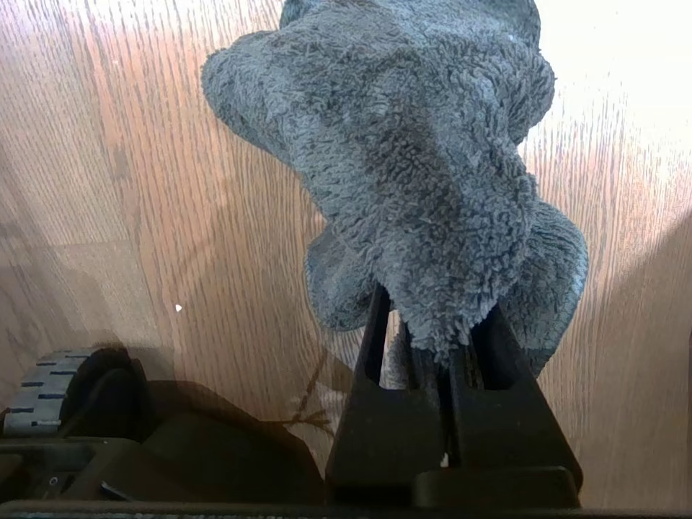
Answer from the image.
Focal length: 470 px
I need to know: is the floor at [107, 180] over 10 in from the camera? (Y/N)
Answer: Y
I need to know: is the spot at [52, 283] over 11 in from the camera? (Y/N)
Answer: Y
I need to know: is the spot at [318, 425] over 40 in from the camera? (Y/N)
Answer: N
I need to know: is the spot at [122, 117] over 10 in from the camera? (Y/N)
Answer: Y
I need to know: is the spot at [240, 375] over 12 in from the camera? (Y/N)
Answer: Y
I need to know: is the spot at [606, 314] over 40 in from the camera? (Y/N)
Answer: N
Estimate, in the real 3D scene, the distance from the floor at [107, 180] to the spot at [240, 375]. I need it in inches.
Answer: 9.9 in
